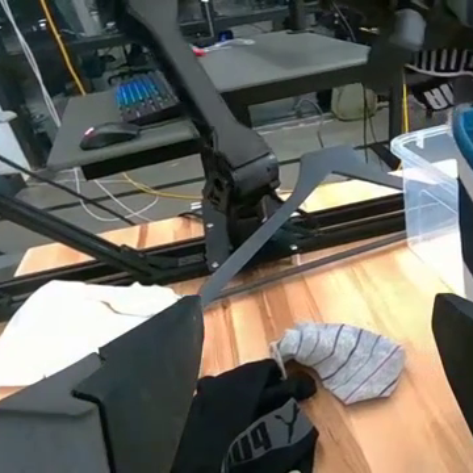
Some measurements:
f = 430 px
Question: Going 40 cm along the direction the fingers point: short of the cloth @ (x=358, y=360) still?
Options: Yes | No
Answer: No

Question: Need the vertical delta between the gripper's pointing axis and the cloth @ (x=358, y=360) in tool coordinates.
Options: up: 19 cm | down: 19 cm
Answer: down: 19 cm

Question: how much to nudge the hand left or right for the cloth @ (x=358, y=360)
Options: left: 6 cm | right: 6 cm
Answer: right: 6 cm

